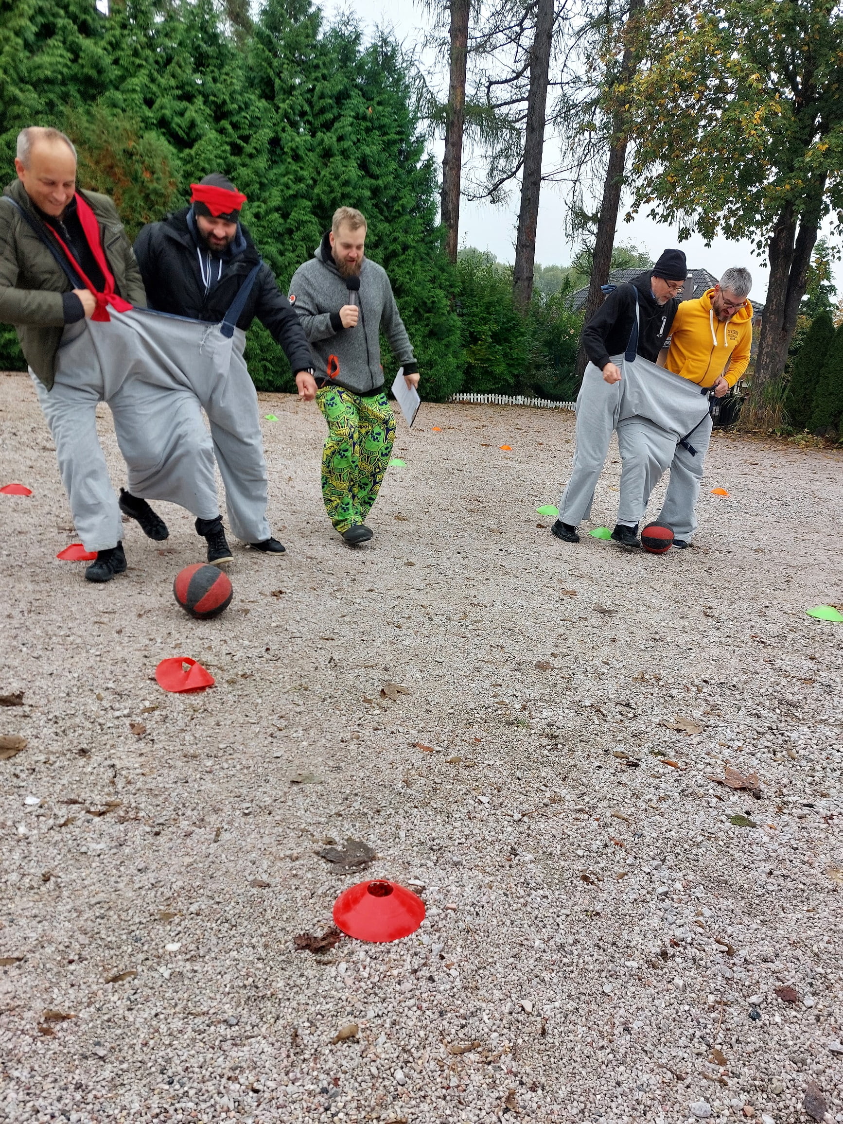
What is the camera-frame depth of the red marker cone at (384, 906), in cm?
216.4
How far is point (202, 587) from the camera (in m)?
4.008
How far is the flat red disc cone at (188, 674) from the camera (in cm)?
342.0
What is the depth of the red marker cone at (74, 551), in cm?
487.5
